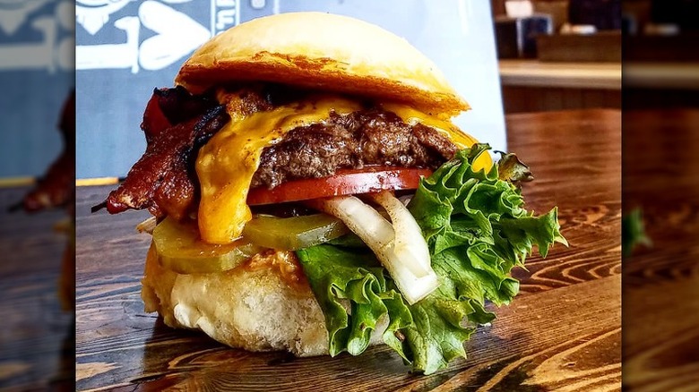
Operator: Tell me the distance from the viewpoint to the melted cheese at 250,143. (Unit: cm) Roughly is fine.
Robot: About 43cm.
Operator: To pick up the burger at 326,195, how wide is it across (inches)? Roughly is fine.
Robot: Just about 6in.
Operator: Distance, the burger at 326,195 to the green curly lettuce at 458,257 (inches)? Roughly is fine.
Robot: Roughly 2in in a straight line.
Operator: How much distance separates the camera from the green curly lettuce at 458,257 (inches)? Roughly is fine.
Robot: Somewhere near 17in.
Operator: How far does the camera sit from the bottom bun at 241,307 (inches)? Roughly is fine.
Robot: The camera is 17in from the bottom bun at 241,307.
